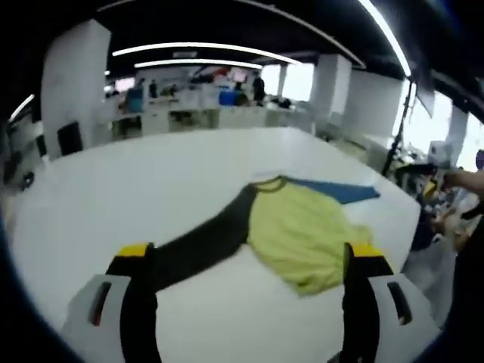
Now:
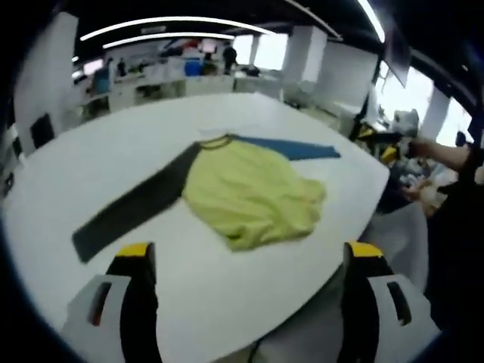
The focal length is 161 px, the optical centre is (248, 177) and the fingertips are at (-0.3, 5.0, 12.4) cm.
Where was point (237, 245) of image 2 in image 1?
[304, 291]
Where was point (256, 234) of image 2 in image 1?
[322, 281]
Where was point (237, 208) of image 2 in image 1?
[303, 256]
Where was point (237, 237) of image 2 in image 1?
[305, 283]
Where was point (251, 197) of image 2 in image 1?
[314, 244]
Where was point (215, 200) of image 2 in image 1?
[280, 247]
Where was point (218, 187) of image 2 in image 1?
[280, 233]
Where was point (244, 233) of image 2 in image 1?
[312, 280]
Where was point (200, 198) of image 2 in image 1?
[266, 245]
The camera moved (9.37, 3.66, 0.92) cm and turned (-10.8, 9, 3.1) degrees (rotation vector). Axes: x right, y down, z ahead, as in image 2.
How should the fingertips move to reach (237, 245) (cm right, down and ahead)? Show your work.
Same point in image 1: (304, 291)
Lens distortion: too large to triangulate
Depth by eye ~ 26.4 cm
Right of the camera ~ -1.9 cm
Down from the camera ~ 11.9 cm
From the fingertips = (right, down, depth) - fingertips = (-1.9, 11.9, 26.4) - (-0.3, 5.0, 12.4) = (-1.6, 6.9, 14.0) cm
Would closing now pinch that exact spot? no
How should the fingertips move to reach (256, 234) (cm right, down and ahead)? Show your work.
Same point in image 1: (322, 281)
Lens distortion: too large to triangulate
Depth by eye ~ 27.0 cm
Right of the camera ~ 1.5 cm
Down from the camera ~ 10.0 cm
From the fingertips = (right, down, depth) - fingertips = (1.5, 10.0, 27.0) - (-0.3, 5.0, 12.4) = (1.8, 5.0, 14.6) cm
Would closing now pinch that exact spot? no
